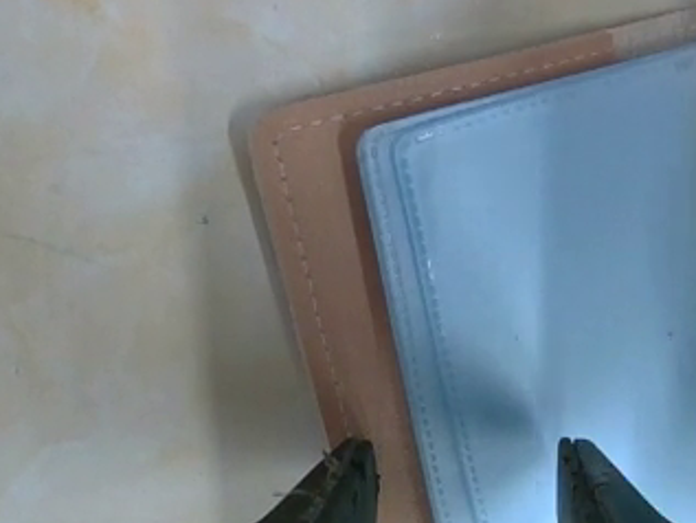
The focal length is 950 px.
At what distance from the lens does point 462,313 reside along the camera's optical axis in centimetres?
14.8

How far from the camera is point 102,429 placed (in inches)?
5.58

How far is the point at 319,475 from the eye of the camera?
5.01 inches

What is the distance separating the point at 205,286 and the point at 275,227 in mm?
13

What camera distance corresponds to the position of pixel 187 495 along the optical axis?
147 millimetres

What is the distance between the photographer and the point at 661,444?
0.164 meters

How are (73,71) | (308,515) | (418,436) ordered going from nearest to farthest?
(308,515) → (73,71) → (418,436)

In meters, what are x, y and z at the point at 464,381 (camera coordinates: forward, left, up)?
(0.151, -0.019, -0.019)

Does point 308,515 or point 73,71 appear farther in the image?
point 73,71

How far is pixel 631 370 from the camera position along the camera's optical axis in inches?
6.24

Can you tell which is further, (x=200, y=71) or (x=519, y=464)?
(x=519, y=464)

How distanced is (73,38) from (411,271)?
56 mm

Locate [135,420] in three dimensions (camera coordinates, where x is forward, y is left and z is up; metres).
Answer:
(0.143, 0.031, -0.024)

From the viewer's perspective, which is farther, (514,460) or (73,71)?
(514,460)

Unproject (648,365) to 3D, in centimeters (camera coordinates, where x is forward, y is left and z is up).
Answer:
(15.9, -5.2, -1.8)

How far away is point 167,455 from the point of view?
145 millimetres

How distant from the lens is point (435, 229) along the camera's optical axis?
0.144 m

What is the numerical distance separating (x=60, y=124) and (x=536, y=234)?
0.232 feet

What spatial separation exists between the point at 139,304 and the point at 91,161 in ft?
0.068

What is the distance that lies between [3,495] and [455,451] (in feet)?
0.223

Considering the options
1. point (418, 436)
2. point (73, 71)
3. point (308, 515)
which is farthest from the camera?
point (418, 436)

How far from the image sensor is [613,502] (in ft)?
0.360

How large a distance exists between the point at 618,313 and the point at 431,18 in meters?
0.057
